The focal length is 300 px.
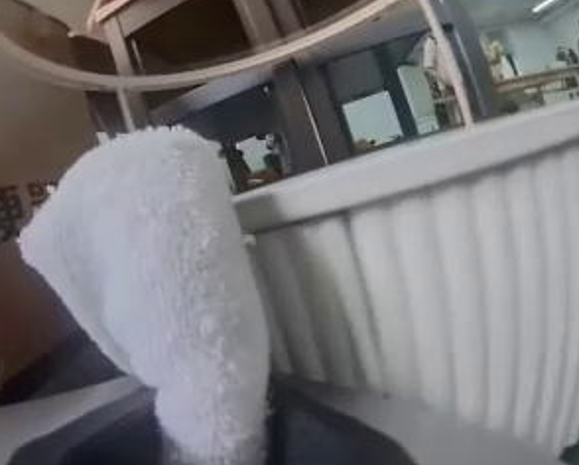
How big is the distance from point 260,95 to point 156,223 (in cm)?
66.1

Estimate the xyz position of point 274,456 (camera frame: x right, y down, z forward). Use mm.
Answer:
(-1, 70, 81)

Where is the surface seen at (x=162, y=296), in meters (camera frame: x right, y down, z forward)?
(-0.035, 0.019, 0.078)

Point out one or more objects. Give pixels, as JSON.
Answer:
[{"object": "ribbed white tub", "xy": [465, 296]}]

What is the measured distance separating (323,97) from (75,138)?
19.00 inches

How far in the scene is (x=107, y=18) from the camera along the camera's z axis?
0.550 meters

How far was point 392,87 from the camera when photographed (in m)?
1.087

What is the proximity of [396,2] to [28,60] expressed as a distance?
55.6 centimetres

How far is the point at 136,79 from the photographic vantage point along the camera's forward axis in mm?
408

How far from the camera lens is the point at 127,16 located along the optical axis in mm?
551

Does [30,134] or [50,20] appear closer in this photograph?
[30,134]

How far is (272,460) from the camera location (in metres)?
0.081

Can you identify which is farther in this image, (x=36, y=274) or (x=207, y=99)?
(x=207, y=99)

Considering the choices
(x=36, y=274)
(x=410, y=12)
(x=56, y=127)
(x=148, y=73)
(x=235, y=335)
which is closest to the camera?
(x=235, y=335)

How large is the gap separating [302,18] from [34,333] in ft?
2.394

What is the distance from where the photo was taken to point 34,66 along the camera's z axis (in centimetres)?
23.1

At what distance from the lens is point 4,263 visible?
23.4cm

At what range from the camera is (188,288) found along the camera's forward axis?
3.11 inches
